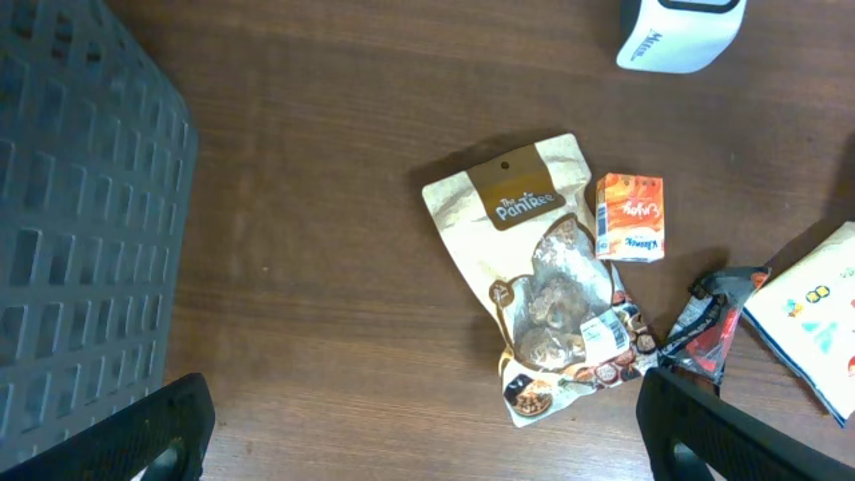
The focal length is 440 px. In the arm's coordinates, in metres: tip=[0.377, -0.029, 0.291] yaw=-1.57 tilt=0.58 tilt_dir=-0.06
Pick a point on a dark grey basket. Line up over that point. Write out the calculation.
Dark grey basket: pixel (99, 139)
Going straight down, the gripper lands at: (413, 320)
Offset right in the image ≈ -0.189 m
Offset up in the image ≈ 0.111 m
Image right, in the arm's axes = (cos(yaw), sin(yaw)) = (cos(-1.57), sin(-1.57)) = (0.001, -1.000)
Image up, in the arm's axes = (-sin(yaw), cos(yaw)) = (1.000, 0.001)
Move = offset right · image right + offset up · image up = -0.189 · (0.001, -1.000) + 0.111 · (1.000, 0.001) = (0.111, 0.189) m
Target = tip + move = (0.377, -0.029) + (0.111, 0.189) = (0.488, 0.160) m
Length of the move = √(0.111² + 0.189²) = 0.219 m
Lined up to begin with (within 0.02 m)? 0.219 ≥ 0.02, so no
